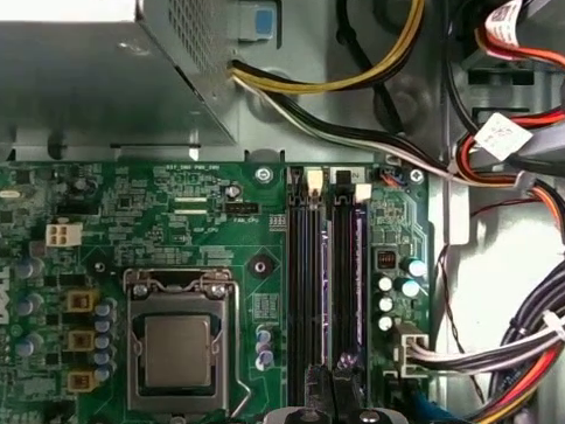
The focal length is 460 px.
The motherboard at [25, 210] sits 0.220 m from the camera.
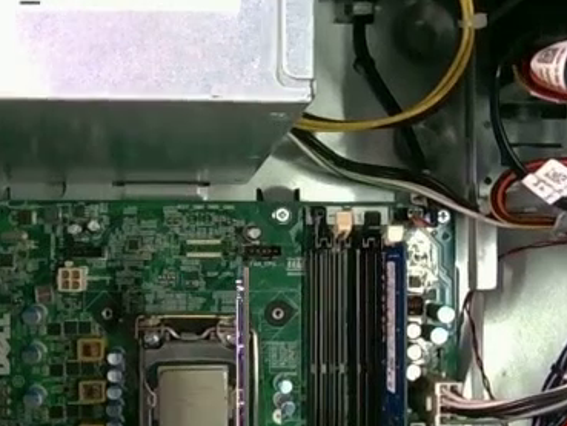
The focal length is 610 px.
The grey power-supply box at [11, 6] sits 0.123 m from the camera.
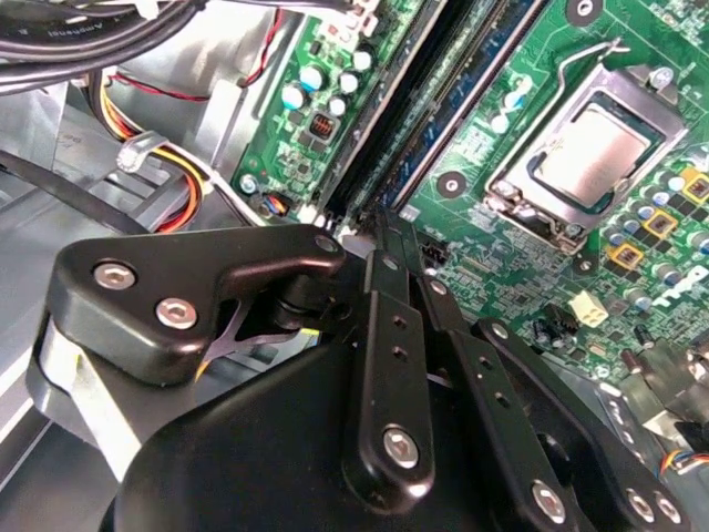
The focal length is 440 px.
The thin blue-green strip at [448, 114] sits 0.164 m from the camera.
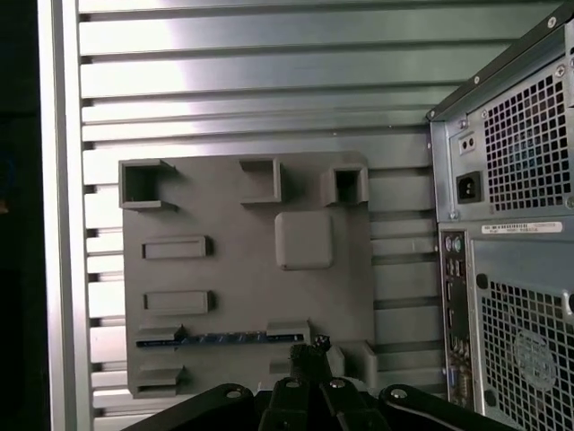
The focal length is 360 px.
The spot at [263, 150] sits 0.323 m from the camera.
